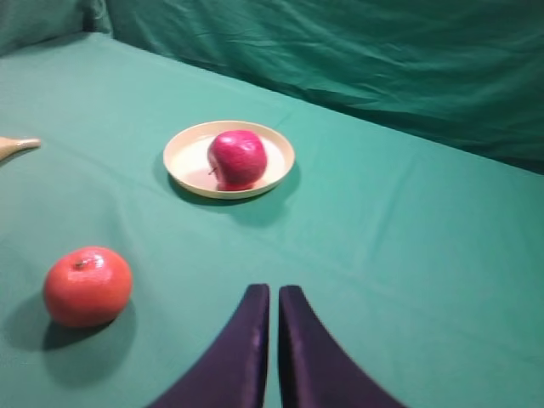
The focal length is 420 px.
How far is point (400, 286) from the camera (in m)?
0.458
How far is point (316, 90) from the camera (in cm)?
79.9
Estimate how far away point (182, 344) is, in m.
0.390
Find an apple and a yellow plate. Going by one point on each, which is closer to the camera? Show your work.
Apple: at (87, 286), depth ≈ 36.8 cm
Yellow plate: at (185, 152), depth ≈ 62.5 cm
Compare the depths: 36.8 < 62.5
Answer: apple
